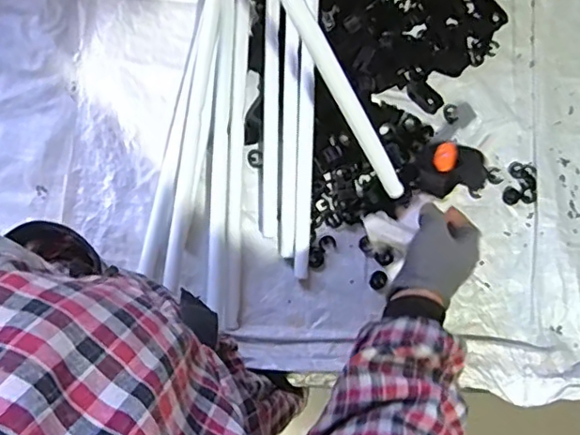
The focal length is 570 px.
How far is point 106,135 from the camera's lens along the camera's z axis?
0.631m

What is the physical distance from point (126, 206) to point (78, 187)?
5.4 centimetres

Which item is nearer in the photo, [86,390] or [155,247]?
[86,390]

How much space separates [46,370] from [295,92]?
0.499 m

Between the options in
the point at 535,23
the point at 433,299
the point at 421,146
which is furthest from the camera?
the point at 535,23

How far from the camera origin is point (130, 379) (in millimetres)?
218

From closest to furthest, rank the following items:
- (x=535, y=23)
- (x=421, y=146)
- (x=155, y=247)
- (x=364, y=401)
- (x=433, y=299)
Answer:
(x=364, y=401) < (x=433, y=299) < (x=155, y=247) < (x=421, y=146) < (x=535, y=23)

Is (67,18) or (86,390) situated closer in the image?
(86,390)

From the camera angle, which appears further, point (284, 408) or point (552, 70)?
point (552, 70)

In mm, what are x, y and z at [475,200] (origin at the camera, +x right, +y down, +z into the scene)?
(223, -21, 686)

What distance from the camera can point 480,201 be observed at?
2.246ft

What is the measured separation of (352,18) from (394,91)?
0.343ft

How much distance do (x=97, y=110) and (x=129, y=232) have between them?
0.143 m

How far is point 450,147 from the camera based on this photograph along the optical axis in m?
0.587

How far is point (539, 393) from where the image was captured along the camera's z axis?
632 mm

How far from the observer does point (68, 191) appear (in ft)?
2.013

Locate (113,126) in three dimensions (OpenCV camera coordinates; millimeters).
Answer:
(-197, -102, 635)

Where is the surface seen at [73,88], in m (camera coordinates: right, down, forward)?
(-0.241, -0.144, 0.636)

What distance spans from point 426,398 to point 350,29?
41.1 centimetres

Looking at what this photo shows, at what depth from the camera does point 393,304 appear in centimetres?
50.2

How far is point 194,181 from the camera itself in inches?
24.97

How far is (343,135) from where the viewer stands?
0.680 m

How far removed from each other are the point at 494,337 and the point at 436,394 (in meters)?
0.268
